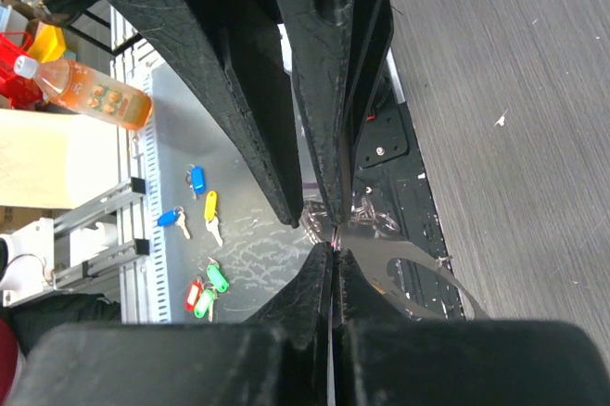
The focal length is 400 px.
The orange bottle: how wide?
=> Approximately 2.9 inches
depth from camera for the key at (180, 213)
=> Approximately 26.6 inches
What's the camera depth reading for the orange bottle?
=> Approximately 25.1 inches
